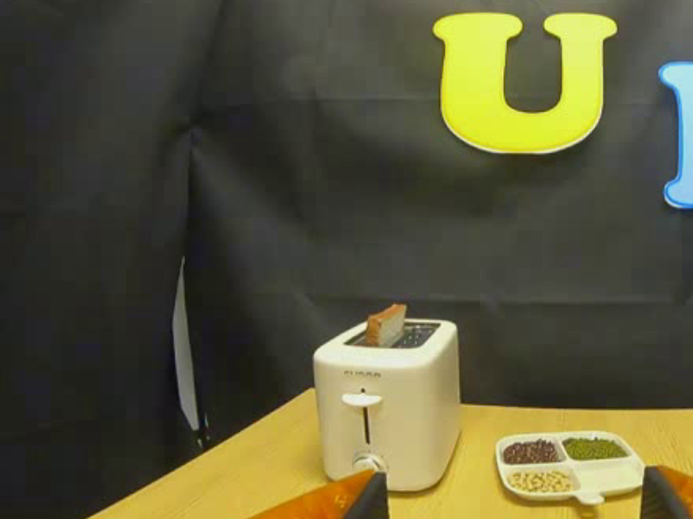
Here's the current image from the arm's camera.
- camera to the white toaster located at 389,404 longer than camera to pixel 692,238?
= No.
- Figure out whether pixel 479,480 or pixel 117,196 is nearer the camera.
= pixel 479,480
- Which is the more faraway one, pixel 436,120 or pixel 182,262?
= pixel 182,262
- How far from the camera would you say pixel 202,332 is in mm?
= 913
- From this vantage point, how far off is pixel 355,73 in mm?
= 806
